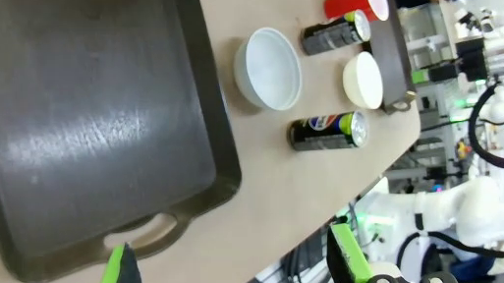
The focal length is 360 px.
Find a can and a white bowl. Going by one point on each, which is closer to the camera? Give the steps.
Can: at (341, 131), depth ≈ 46.6 cm
White bowl: at (267, 69), depth ≈ 51.7 cm
Compare the depths: 46.6 < 51.7
Answer: can
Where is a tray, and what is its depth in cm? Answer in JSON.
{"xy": [99, 129], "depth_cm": 35.8}
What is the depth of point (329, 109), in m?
0.627
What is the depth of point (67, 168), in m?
0.328
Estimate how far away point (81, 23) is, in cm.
35.8
